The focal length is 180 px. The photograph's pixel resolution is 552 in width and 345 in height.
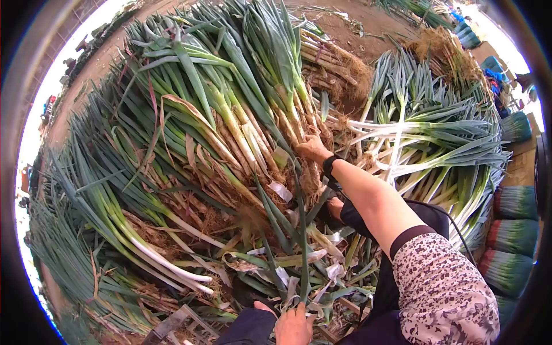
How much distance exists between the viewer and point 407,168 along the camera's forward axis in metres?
0.596

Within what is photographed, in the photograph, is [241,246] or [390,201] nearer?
[390,201]

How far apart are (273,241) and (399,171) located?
564mm

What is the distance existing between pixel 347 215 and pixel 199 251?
61.1cm

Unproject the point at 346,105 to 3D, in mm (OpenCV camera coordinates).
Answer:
(332, -355, 784)

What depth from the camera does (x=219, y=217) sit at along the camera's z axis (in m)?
0.617

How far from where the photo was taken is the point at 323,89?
0.765 metres

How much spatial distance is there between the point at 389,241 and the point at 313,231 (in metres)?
0.422

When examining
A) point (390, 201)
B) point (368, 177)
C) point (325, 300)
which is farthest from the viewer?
point (325, 300)

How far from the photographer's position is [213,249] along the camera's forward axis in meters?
0.651

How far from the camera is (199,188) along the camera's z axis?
1.944 ft

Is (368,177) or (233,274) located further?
(233,274)

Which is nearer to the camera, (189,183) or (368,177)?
(368,177)

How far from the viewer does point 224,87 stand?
0.498m

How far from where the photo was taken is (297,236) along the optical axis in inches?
23.00

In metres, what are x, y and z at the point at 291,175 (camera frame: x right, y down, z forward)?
(0.040, -0.007, 0.608)

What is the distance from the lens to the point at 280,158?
0.581m

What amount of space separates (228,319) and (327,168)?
0.688 metres

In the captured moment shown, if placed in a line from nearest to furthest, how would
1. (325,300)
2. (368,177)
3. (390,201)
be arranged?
1. (390,201)
2. (368,177)
3. (325,300)

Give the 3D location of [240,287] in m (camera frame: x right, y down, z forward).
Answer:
(-0.155, 0.444, 0.598)

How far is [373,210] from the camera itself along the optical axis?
0.280 meters

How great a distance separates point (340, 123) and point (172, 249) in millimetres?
831

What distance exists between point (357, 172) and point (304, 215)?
0.287 metres
